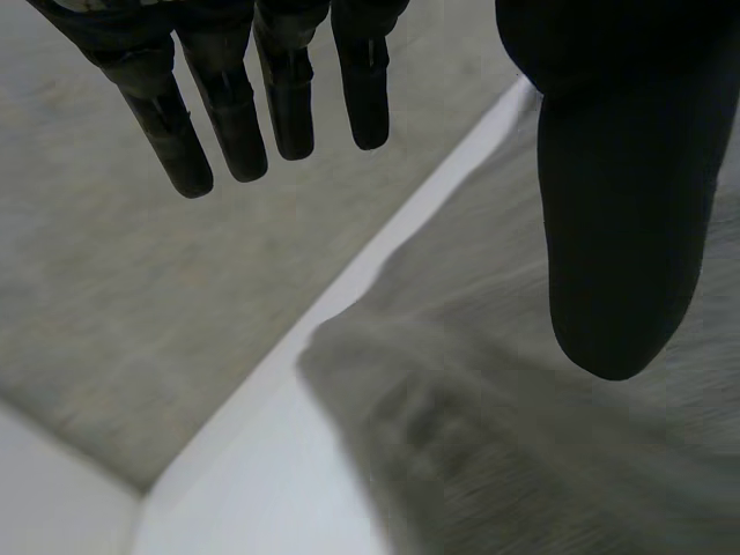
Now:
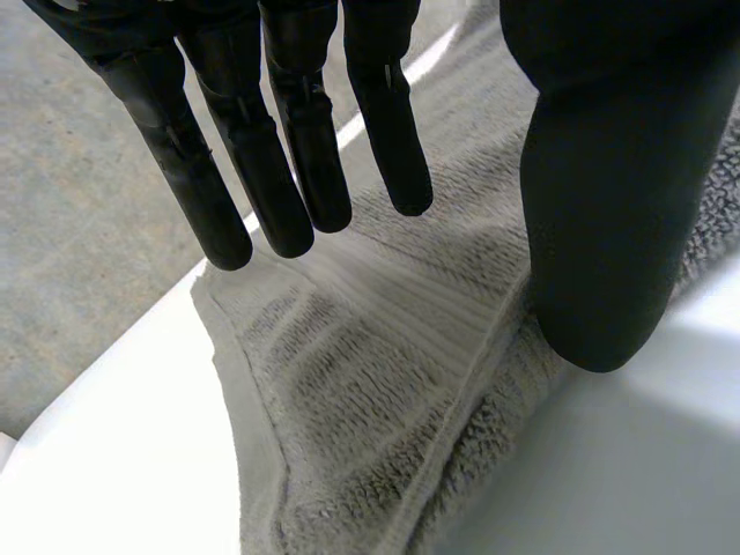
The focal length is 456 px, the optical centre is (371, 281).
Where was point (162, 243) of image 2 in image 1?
[258, 314]
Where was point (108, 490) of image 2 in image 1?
out of view
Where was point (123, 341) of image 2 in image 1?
[229, 406]
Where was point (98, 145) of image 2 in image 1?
[204, 233]
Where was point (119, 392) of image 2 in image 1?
[236, 459]
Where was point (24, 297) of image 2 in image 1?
[147, 370]
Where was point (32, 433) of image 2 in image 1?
[158, 493]
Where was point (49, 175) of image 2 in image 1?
[165, 263]
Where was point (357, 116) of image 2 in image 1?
[427, 183]
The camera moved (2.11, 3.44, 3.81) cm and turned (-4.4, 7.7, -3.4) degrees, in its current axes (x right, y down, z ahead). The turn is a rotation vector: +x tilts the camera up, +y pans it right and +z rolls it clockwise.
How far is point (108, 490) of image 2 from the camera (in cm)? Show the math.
In image 1: out of view, so can't triangulate
Estimated depth: about 29.3 cm
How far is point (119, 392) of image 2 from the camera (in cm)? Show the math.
In image 1: (236, 459)
Lens distortion: small
Without the rotation = (236, 459) rotated by (4.4, -7.7, 3.4) degrees = (161, 417)
Disparity in x = 161 - 119 = 42 px
Pixels from centre = 161 - 371 = -210 px
Depth = (focal length * move right - pixels from centre * move ahead) / disparity = (456 * 2.11 - (-210) * 3.81) / 42 = (962.16 - (-800.1)) / 42 = 1762.26 / 42 = 42.0 cm
